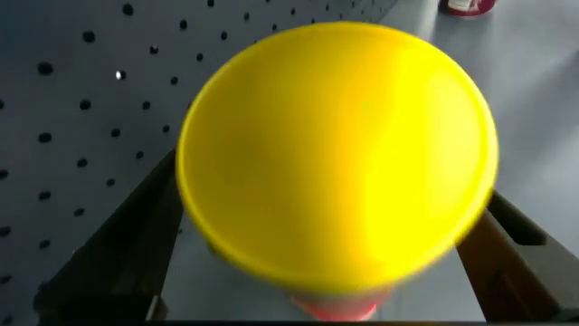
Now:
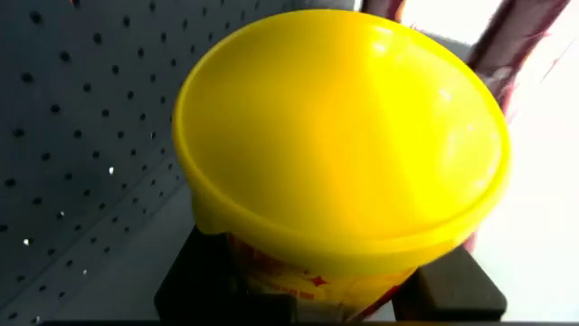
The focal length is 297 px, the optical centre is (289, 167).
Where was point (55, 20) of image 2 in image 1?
out of view
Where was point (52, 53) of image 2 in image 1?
[78, 34]
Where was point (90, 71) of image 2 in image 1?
[126, 54]
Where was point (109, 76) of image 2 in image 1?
[148, 59]
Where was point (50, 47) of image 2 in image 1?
[74, 26]
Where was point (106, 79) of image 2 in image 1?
[145, 62]
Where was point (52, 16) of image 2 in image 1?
out of view
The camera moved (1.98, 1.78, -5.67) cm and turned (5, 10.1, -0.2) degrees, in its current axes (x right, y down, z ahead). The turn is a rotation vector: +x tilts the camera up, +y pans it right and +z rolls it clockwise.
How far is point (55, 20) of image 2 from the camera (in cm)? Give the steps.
Same point in image 1: out of view, so can't triangulate
Depth ≈ 19.2 cm
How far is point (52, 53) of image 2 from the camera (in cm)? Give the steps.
Same point in image 1: (78, 34)
Lens distortion: small
With the camera's turn undone = (78, 34) rotated by (-5, -10.1, 0.2) degrees = (-2, 45)
Parallax in x = -2 - 52 = -54 px
Pixels from centre = -2 - 289 = -291 px
Depth = (focal length × move right - pixels from centre × move ahead) / parallax = (297 × 1.98 - (-291) × (-5.67)) / (-54) = (588.06 - 1649.97) / (-54) = -1061.91 / (-54) = 19.7 cm
